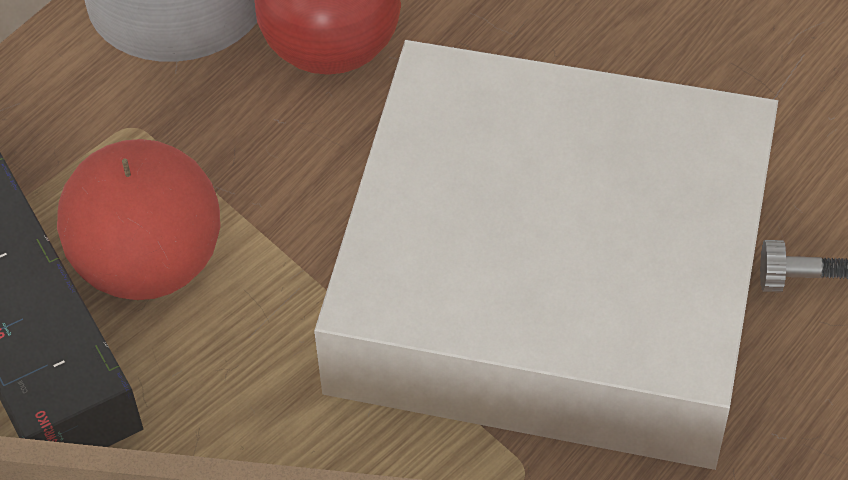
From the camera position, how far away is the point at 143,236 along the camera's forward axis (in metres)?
0.82

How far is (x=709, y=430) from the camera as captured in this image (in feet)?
2.59

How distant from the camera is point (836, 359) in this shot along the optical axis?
84.6 centimetres

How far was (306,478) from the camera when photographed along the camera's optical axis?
73.2 centimetres

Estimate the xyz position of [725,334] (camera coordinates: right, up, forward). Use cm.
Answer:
(12.7, -4.0, 79.0)

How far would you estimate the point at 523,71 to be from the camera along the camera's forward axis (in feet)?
2.87

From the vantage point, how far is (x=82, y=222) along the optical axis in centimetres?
82.6

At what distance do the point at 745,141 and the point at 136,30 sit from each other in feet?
1.02

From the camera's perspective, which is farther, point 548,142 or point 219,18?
point 219,18

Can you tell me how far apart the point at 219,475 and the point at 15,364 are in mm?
129

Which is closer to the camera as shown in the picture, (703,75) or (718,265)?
(718,265)

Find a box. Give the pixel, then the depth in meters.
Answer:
(551,253), 0.816 meters

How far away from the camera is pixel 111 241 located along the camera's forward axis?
0.82 meters

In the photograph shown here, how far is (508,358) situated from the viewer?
0.79 metres

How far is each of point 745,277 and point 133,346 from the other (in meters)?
0.28

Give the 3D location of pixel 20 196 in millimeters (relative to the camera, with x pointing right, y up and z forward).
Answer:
(-186, 20, 862)

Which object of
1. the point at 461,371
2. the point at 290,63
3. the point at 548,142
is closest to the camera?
the point at 461,371

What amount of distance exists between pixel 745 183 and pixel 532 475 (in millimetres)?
161
